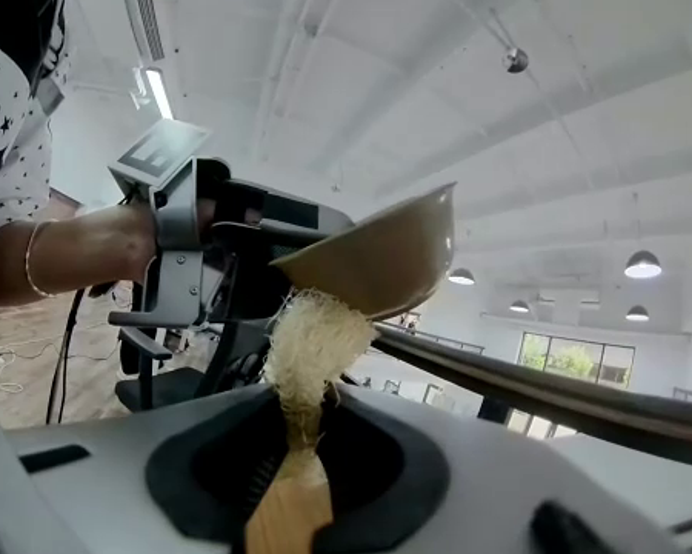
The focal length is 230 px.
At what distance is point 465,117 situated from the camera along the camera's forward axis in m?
2.69

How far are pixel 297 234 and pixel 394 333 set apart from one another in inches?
26.01

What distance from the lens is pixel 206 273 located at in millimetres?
140

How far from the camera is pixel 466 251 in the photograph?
617.1 cm

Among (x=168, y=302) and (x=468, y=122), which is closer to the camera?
(x=168, y=302)

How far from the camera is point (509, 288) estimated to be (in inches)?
274.90

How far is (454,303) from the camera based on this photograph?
6.94 metres

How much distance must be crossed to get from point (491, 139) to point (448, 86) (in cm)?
105.2

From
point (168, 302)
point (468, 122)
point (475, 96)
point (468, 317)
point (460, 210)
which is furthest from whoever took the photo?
point (468, 317)

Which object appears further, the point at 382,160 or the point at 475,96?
the point at 382,160

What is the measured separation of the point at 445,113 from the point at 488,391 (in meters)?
3.52

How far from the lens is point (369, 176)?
4628 millimetres

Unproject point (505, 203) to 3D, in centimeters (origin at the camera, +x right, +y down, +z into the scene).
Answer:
(310.0, -135.2, 402.8)

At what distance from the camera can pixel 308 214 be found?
164mm

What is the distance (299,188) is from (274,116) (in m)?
1.91

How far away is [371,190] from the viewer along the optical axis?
5131 mm

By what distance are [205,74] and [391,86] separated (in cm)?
249.6

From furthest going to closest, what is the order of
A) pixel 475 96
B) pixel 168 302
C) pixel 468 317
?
pixel 468 317 → pixel 475 96 → pixel 168 302

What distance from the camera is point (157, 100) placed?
187.7 centimetres

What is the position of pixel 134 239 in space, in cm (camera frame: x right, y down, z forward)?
(-14.5, -2.6, 11.9)

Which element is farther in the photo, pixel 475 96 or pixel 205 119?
pixel 205 119

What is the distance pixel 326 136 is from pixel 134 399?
13.421 feet

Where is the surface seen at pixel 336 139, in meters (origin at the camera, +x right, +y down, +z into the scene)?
(-0.107, -2.315, 3.548)
